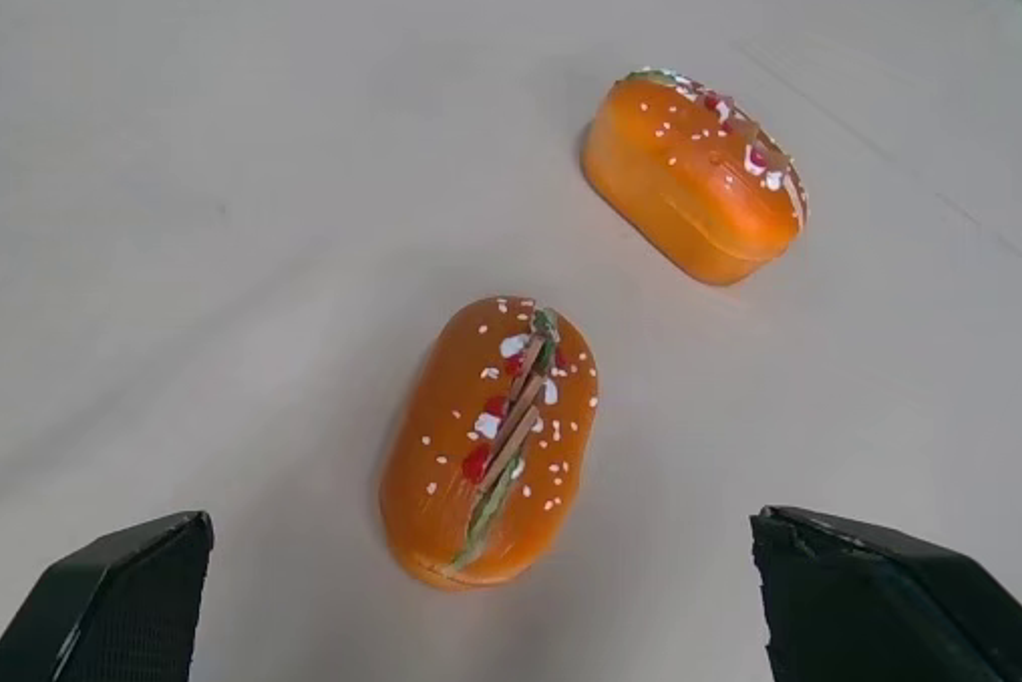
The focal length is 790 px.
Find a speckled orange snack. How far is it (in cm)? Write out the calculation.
Position in the image: (680, 159)
Opposite edges: (609, 95), (781, 253)
Size in the image = sqrt((781 - 609)^2 + (253 - 95)^2) = 234 px
Real size: about 8.2 cm
Depth = focal length * real size / size in the image = 790 * 8.2 / 234 = 27.7 cm
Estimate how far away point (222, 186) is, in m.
0.242
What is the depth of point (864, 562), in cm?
7.5
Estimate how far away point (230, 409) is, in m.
0.209
